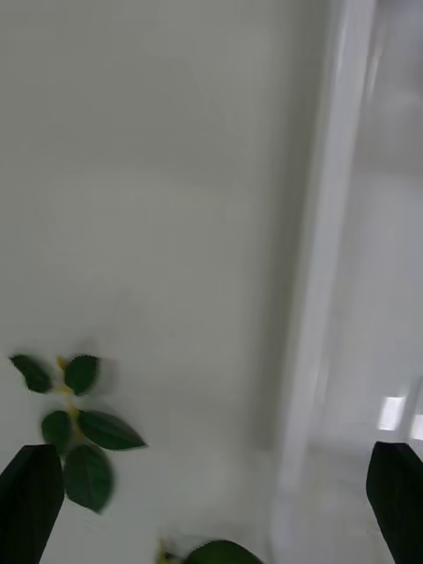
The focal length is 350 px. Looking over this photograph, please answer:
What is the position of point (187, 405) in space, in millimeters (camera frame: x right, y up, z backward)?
(-14, -90, -255)

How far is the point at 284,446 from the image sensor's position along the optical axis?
9.52 inches

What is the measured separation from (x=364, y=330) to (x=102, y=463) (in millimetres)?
230

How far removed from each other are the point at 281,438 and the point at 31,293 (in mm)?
214

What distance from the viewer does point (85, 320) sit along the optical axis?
25.8cm

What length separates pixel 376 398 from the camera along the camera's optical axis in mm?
217

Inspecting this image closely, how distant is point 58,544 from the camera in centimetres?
33.1

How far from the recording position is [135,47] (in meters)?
0.20

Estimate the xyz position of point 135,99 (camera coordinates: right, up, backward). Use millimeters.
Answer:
(-44, 112, -209)

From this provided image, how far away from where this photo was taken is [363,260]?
19.9cm

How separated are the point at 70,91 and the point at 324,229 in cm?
18.0

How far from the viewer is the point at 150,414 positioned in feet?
0.87

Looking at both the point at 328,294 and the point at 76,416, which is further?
the point at 76,416

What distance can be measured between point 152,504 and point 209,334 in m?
0.17

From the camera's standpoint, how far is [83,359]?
256 mm

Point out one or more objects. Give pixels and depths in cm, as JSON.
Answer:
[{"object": "leaf sprig", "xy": [76, 424], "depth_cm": 28.3}]

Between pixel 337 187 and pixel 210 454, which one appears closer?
pixel 337 187
